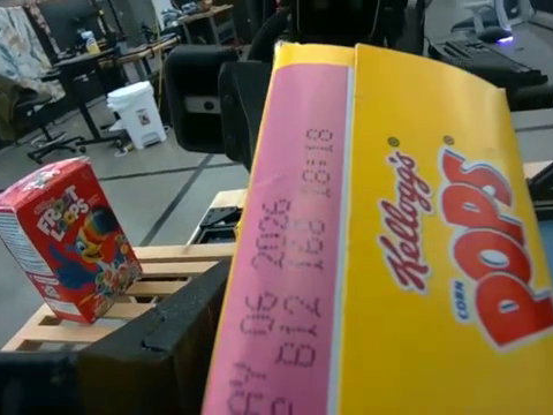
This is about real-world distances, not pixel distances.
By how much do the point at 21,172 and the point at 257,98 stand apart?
15.245ft

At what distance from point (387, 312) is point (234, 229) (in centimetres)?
63.5

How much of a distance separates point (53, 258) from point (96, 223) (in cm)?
4.6

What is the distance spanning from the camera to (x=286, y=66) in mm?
80

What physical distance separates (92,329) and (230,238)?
0.39m

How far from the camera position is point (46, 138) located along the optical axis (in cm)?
444.9

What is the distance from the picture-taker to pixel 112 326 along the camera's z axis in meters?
0.31

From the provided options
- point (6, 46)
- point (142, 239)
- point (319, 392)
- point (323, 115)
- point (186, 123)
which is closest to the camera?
point (319, 392)

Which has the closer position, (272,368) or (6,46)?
(272,368)

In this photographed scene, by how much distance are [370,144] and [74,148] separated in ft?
15.65

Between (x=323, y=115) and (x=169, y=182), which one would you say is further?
(x=169, y=182)

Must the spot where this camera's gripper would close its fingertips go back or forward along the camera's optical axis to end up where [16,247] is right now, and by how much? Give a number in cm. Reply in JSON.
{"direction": "forward", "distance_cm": 16.8}

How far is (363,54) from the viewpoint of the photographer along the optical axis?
0.08m

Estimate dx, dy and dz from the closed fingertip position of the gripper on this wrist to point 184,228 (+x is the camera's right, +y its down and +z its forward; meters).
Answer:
(-0.589, 0.115, 2.247)

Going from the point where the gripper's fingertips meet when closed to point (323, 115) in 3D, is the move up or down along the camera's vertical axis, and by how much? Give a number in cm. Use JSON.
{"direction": "up", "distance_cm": 3.8}

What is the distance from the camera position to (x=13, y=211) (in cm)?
25.8

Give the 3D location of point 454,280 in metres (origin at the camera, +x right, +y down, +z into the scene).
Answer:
(0.027, 0.011, 0.057)

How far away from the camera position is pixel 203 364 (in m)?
0.07

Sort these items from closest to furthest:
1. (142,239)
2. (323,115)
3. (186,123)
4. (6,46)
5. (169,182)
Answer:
(323,115) < (186,123) < (142,239) < (169,182) < (6,46)

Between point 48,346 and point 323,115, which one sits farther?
point 48,346

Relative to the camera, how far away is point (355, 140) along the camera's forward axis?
0.07m

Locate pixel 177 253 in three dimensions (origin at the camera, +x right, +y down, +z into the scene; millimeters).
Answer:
(-101, 47, 383)

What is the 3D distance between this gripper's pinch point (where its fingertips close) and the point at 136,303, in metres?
0.27

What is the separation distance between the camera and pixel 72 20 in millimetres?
3558

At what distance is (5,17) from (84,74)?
78.01 inches

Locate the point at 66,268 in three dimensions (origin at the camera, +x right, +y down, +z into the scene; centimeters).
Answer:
(-16.6, 4.8, 29.2)

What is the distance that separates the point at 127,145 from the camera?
3.97 m
